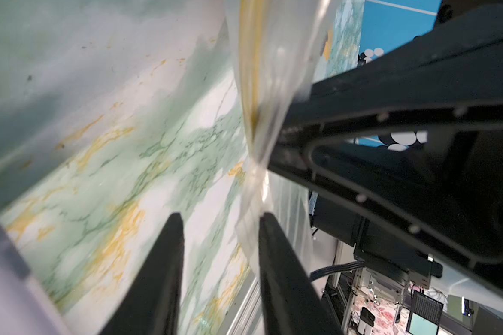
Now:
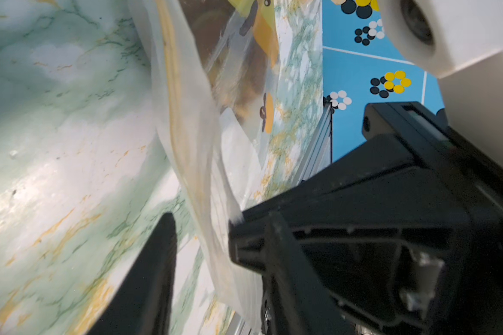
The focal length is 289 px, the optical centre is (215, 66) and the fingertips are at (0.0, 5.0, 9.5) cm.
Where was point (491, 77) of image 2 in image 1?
out of view
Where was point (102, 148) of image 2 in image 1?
[136, 49]
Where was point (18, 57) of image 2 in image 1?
out of view
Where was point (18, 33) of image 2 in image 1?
out of view
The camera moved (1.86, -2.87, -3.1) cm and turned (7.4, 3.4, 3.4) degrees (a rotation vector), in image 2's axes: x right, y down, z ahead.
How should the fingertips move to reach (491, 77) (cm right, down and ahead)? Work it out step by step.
Same point in image 1: out of view, so can't triangulate
Depth ≈ 8.8 cm
Right of the camera = (x - centre x) × depth / focal length = (491 - 215) × 8.8 / 289 = 8.4 cm
Down from the camera = (y - centre y) × depth / focal length = (77 - 66) × 8.8 / 289 = 0.3 cm
Offset = (right, down, depth) - fingertips = (8.4, 0.3, 8.8) - (0.0, 5.0, 9.5) = (8.4, -4.7, -0.7) cm
Between the fingers? no
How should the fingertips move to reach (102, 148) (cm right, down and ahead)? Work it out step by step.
Same point in image 1: (136, 49)
Lens distortion: small, but non-square pixels can throw off triangulation
Depth ≈ 14.7 cm
Right of the camera ≈ -5.8 cm
Down from the camera ≈ 3.9 cm
Offset = (right, down, depth) - fingertips = (-5.8, 3.9, 14.7) - (0.0, 5.0, 9.5) = (-5.8, -1.1, 5.2) cm
Between the fingers? no
